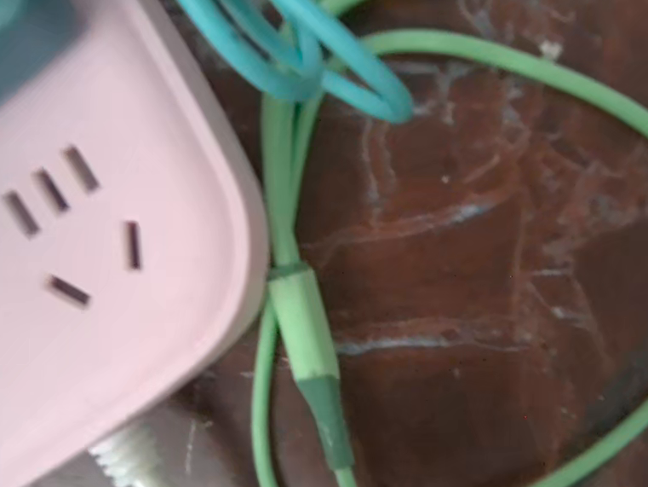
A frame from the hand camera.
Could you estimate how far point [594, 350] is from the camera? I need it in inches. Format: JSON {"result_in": 4.7}
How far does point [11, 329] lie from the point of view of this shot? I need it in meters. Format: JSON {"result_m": 0.103}
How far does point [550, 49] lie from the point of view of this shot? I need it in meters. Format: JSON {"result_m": 0.122}
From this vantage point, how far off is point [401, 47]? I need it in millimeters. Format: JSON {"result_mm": 123}
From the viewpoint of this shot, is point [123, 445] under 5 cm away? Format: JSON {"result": false}
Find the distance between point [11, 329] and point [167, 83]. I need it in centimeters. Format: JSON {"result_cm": 4.8}
